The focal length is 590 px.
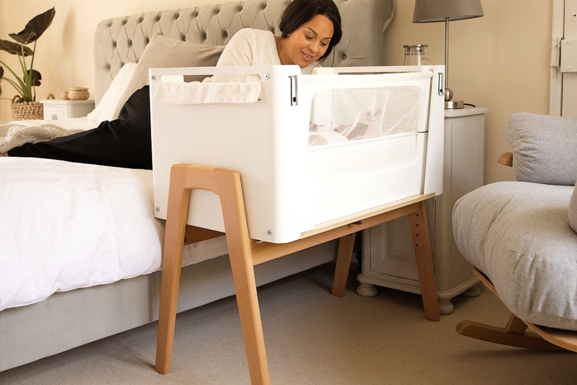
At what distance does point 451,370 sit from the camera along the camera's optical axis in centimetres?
144

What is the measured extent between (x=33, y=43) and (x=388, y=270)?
10.1 feet

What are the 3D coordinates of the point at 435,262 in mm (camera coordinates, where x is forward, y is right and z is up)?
(1840, 454, -216)

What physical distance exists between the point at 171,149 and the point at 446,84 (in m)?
1.07

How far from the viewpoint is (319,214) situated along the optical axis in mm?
1259

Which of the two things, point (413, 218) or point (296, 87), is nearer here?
point (296, 87)

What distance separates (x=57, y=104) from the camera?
3.22 metres

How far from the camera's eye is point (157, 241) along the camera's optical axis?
1.42m

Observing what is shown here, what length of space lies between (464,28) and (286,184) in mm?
1232

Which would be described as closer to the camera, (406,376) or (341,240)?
(406,376)

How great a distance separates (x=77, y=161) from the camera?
5.50 ft

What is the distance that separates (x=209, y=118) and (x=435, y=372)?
31.9 inches

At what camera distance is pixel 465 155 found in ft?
6.18

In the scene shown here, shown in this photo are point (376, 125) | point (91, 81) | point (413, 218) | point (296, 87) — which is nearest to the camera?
point (296, 87)

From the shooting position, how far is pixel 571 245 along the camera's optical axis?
0.98 m

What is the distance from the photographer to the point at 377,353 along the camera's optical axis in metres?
1.55

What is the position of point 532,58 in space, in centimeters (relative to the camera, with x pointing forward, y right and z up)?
(195, 79, 44)

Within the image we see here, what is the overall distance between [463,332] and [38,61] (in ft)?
11.3

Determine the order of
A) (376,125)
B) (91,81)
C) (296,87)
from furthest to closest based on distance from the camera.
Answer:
(91,81) > (376,125) > (296,87)

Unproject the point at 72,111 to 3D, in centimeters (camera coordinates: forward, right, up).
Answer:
(318, -117, 44)

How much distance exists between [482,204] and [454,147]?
1.75ft

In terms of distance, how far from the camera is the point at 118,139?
5.41 ft
